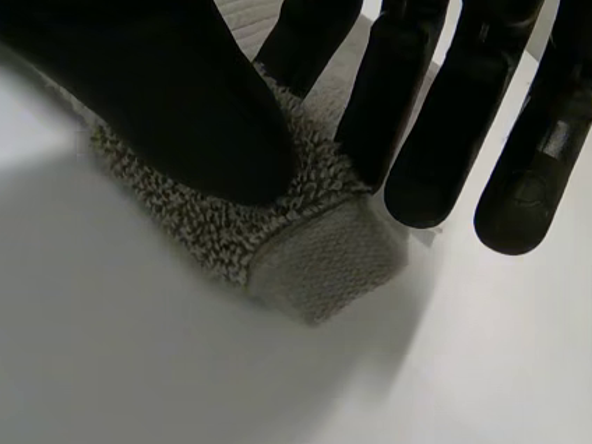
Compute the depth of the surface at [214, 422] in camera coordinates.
~0.115 meters

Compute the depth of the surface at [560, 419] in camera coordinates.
~0.185 meters

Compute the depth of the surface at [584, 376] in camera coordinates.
~0.210 meters

